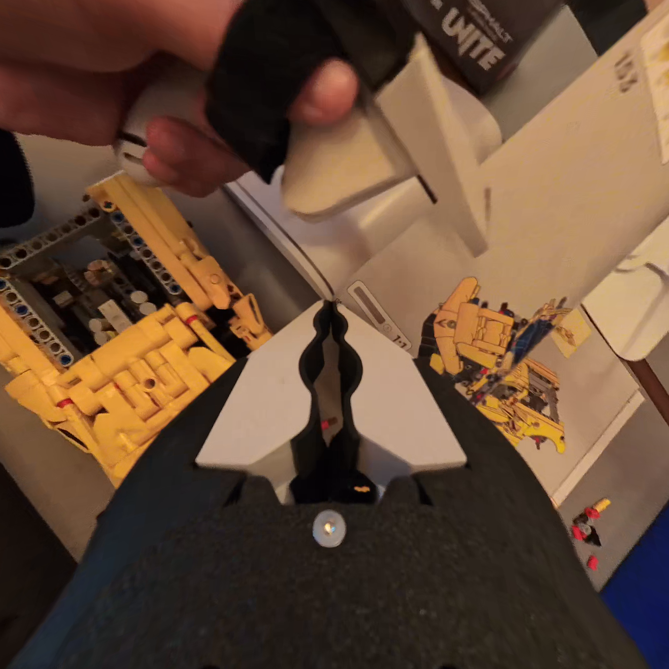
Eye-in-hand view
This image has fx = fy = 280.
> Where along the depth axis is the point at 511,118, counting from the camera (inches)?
Roughly 10.3 in from the viewpoint.
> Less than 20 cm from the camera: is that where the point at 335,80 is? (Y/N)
Y
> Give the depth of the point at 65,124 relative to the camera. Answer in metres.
Roughly 0.104 m.
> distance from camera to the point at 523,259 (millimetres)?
I'd say 130 mm.
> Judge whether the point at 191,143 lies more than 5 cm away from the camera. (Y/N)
Y
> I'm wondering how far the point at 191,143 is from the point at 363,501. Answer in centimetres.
Best guess: 22.9 cm.
